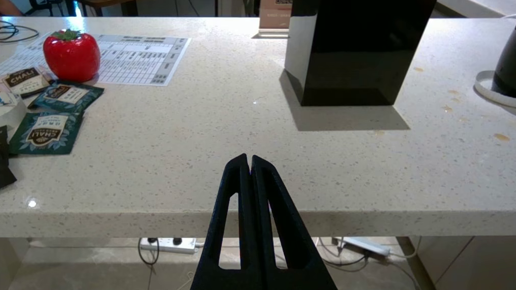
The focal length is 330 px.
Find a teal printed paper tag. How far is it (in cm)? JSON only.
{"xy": [45, 134], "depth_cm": 39.1}
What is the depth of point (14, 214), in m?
0.31
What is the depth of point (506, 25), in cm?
73.2
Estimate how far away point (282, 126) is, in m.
0.42
